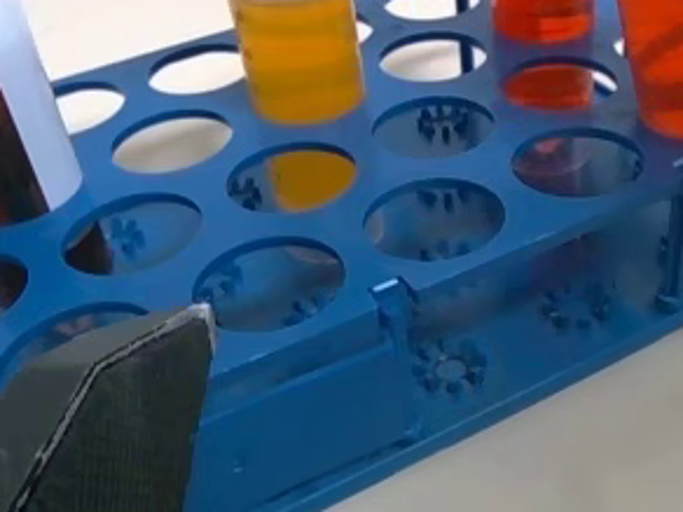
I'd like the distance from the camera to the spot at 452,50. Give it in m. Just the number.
0.269
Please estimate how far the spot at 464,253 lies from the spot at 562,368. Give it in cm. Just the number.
4.3
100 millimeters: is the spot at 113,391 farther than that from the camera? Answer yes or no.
no
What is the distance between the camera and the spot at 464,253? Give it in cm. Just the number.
17.4
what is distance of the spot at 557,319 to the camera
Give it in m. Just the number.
0.210
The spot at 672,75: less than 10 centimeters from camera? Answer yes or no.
no
